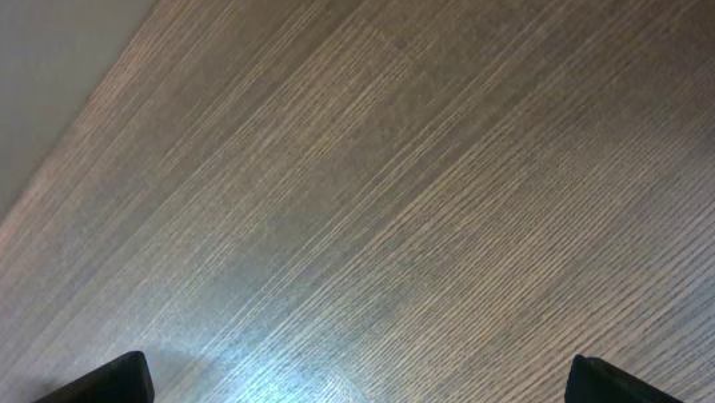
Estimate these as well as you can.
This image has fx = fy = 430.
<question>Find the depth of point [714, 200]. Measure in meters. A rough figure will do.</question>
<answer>0.22 m</answer>
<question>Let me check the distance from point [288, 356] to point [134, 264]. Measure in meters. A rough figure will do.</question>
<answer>0.14 m</answer>
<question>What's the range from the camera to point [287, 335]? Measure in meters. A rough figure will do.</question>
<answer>0.28 m</answer>
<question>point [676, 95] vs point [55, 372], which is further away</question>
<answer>Point [55, 372]</answer>
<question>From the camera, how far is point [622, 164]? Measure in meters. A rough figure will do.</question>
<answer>0.23 m</answer>
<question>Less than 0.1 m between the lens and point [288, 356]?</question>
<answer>No</answer>
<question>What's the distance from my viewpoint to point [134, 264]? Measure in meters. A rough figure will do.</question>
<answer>0.33 m</answer>
